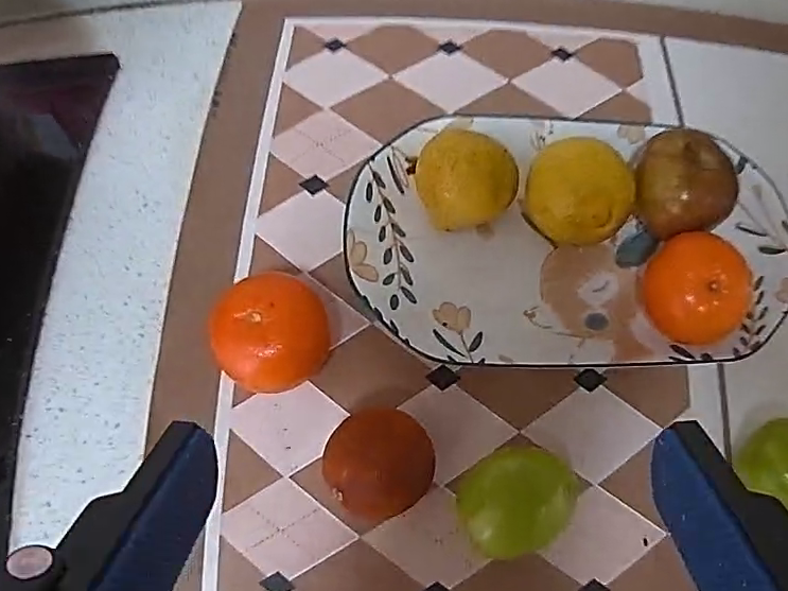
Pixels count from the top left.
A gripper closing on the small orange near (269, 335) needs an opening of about 62 millimetres.
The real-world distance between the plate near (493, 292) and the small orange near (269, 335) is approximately 130 millimetres.
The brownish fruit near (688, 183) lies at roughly 342 millimetres from the camera.
